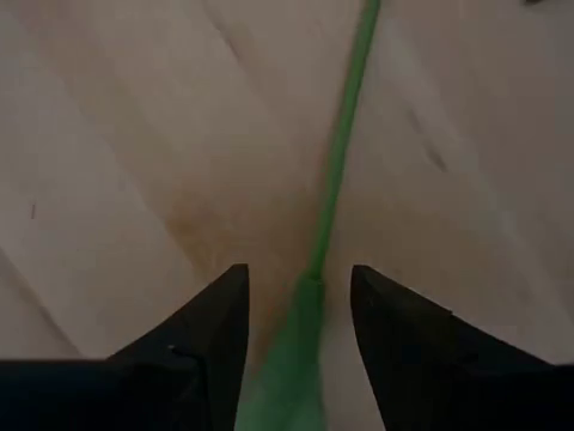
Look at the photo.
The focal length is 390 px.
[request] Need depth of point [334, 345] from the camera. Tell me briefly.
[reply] Maybe 129 mm.
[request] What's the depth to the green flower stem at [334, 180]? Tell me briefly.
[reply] Roughly 126 mm from the viewpoint.
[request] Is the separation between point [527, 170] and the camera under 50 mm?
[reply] no
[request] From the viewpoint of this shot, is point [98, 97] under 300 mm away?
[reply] yes
